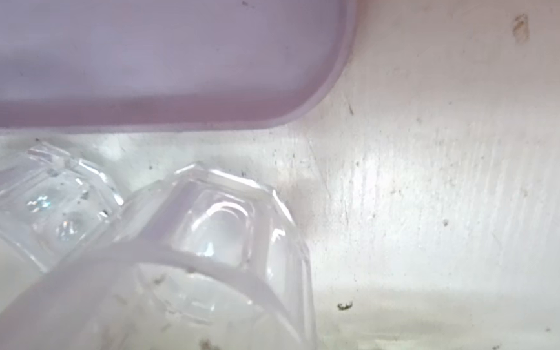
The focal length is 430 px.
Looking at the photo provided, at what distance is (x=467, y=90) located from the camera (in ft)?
0.48

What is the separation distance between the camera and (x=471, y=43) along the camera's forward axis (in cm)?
14.0

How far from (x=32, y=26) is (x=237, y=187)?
88 mm

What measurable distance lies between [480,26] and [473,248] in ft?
0.26

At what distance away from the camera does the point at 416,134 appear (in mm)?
155

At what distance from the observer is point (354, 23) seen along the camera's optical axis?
134mm

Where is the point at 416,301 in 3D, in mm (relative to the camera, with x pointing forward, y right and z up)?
(182, 60, -53)

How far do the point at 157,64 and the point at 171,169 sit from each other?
0.128ft

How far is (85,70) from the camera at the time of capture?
16.9cm

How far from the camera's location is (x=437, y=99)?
0.15 m

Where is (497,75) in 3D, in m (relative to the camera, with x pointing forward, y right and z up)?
(0.142, 0.072, 0.030)

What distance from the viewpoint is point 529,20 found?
0.13 meters

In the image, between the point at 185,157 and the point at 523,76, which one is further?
the point at 185,157

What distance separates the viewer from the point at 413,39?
0.14 metres

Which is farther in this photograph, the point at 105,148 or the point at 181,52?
the point at 105,148

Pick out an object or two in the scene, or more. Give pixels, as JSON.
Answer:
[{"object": "clear faceted tumbler", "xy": [189, 307]}]

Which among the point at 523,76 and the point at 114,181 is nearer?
the point at 523,76

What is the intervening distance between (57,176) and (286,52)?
10.5 centimetres
